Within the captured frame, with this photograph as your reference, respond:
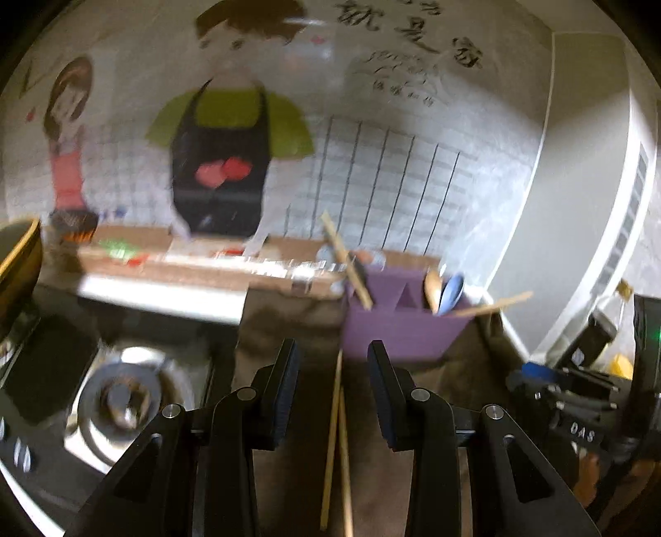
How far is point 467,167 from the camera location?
1.120ft

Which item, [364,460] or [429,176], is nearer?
[364,460]

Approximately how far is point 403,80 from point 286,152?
20.0cm

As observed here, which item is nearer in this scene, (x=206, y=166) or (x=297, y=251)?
(x=206, y=166)

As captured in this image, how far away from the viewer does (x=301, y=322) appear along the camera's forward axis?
1.280 ft

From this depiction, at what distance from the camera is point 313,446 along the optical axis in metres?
0.238

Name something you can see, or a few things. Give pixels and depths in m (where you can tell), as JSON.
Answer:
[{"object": "purple plastic utensil caddy", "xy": [396, 331], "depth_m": 0.325}, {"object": "steel gas burner", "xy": [119, 397]}]

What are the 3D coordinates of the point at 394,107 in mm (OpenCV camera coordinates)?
(89, -241, 290)

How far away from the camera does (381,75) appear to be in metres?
0.262

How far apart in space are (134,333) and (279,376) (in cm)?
35.9

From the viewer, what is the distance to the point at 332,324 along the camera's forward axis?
15.70 inches

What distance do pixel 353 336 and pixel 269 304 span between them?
145mm

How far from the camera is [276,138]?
30.9 cm

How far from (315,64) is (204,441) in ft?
1.274

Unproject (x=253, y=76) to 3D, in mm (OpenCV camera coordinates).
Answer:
(-106, -275, 251)

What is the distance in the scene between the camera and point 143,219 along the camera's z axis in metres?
0.351

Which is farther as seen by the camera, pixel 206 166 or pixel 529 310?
pixel 529 310

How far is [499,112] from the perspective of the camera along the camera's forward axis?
28.2 centimetres
